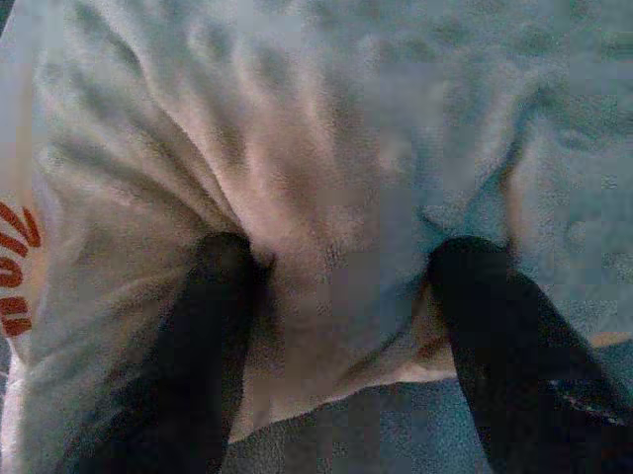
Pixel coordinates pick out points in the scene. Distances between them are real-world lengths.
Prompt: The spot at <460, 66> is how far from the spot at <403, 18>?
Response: 1.8 centimetres

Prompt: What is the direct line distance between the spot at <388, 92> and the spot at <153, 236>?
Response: 6.3 centimetres

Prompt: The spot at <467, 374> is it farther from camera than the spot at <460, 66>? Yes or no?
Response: no

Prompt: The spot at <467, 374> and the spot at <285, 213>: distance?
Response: 4.7 centimetres

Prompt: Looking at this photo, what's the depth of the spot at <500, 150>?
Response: 9.0 centimetres

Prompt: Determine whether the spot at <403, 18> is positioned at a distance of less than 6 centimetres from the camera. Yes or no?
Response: no

